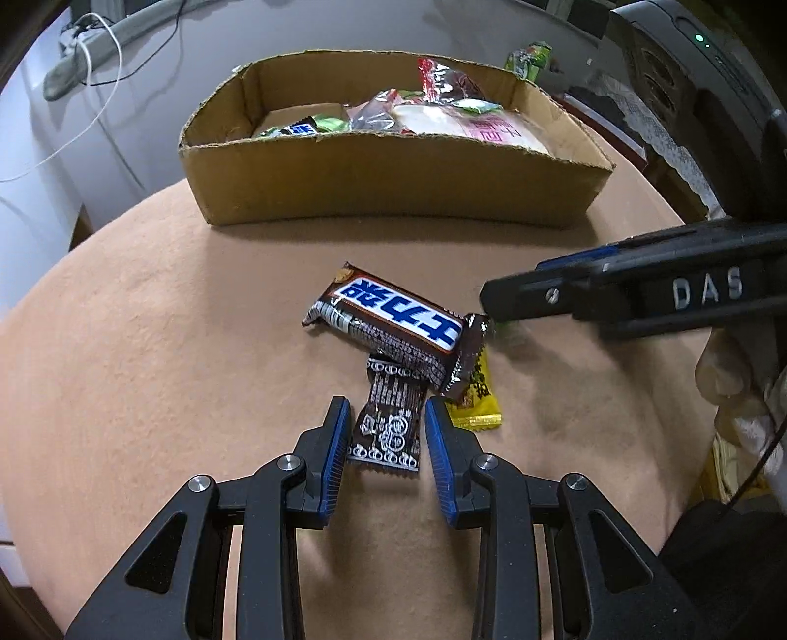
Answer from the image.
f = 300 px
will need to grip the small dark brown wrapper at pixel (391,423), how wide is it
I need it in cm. 2.4 cm
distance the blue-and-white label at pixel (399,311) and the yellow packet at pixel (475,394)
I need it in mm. 48 mm
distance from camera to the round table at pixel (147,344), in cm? 12.2 cm
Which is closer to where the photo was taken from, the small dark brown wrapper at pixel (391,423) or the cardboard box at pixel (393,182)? the small dark brown wrapper
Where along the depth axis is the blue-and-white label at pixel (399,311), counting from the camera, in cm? 12.3 cm
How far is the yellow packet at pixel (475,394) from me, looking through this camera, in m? 0.123 m
